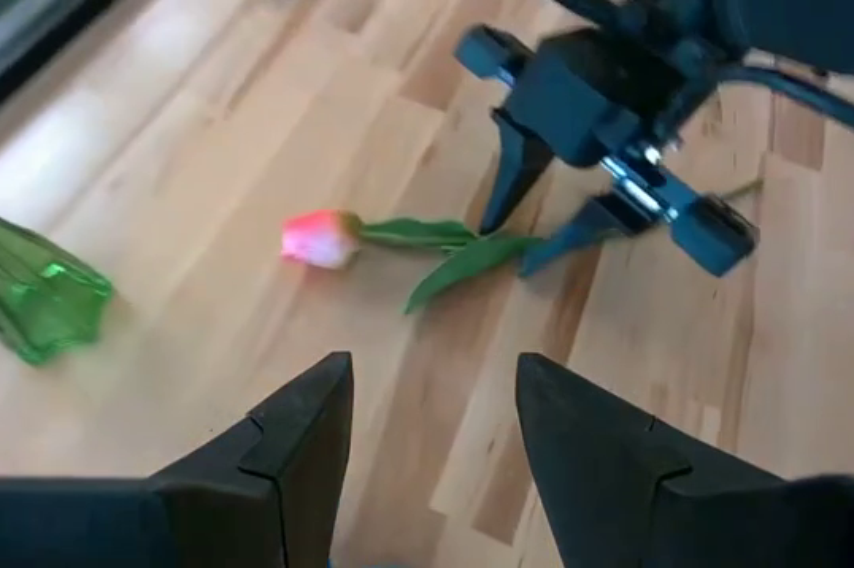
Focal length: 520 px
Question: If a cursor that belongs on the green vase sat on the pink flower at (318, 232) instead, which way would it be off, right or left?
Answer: Right

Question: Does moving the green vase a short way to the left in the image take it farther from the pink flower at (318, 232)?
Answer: Yes

